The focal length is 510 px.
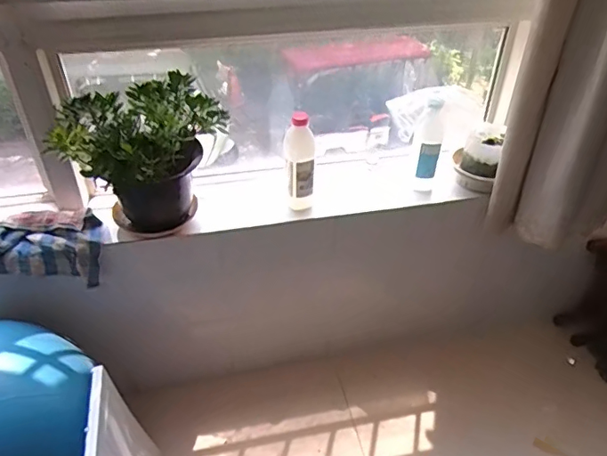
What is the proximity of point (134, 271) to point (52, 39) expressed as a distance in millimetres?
572

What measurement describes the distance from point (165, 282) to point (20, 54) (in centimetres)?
64.2

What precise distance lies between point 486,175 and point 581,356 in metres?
0.710

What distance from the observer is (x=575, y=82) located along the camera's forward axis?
1092mm

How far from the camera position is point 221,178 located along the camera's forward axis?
1314mm

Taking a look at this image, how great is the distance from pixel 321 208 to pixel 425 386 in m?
0.656

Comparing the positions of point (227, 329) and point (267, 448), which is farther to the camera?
point (227, 329)

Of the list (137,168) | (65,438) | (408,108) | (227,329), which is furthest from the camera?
(227,329)

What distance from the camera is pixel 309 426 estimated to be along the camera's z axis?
1.470 meters

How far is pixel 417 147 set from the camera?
1306 millimetres

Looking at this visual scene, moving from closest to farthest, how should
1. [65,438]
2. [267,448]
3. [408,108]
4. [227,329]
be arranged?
[65,438] < [408,108] < [267,448] < [227,329]

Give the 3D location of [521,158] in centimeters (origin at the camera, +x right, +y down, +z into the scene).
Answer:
(52.9, -16.8, 123.9)

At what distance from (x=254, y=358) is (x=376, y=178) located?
72.5 cm

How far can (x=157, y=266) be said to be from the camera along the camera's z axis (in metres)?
1.345

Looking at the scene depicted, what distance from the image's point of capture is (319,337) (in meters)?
1.677

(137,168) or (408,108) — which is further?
(408,108)

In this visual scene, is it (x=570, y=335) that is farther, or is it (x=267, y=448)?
(x=570, y=335)

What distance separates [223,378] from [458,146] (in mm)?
1008

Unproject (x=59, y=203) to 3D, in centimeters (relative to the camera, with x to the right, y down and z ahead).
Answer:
(-63.5, -6.4, 132.4)

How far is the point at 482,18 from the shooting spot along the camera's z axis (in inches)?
50.01

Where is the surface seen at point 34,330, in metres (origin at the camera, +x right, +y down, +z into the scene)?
(-0.647, 0.247, 1.224)

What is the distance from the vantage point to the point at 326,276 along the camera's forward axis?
1594 mm

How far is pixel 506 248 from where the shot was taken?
1615 mm
